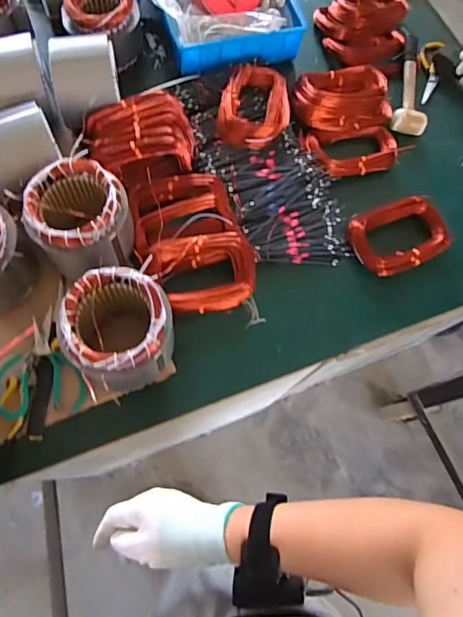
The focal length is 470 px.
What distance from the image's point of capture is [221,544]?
0.469 meters

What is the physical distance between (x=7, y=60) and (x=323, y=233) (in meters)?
0.633

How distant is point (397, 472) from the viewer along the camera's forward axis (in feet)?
4.935

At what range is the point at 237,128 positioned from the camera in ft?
2.845

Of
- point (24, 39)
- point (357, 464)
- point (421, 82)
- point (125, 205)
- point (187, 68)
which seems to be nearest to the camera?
point (125, 205)

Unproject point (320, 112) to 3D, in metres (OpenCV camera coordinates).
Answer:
(0.193, -0.428, 0.994)

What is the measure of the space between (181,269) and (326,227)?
264 millimetres

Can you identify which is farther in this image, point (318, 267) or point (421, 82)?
point (421, 82)

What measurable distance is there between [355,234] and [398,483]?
0.980m

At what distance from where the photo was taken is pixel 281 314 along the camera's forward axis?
81.0cm

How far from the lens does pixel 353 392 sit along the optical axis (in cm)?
155.8

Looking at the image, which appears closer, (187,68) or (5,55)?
(5,55)

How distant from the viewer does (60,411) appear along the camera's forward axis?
2.384 feet

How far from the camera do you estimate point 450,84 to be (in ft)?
3.283

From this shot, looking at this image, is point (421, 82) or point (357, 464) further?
point (357, 464)

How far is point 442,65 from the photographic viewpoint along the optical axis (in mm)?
1000

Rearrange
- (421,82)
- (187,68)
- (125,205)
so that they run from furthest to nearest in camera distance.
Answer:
1. (421,82)
2. (187,68)
3. (125,205)

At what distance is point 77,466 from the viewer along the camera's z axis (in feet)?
4.349

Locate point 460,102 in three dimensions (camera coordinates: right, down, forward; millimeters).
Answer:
(488, -442, 993)

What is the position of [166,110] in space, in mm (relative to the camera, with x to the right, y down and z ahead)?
(-119, -365, 827)

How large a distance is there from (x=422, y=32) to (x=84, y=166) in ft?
2.945

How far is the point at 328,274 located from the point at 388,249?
148 millimetres

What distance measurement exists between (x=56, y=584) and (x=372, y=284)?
101.7cm
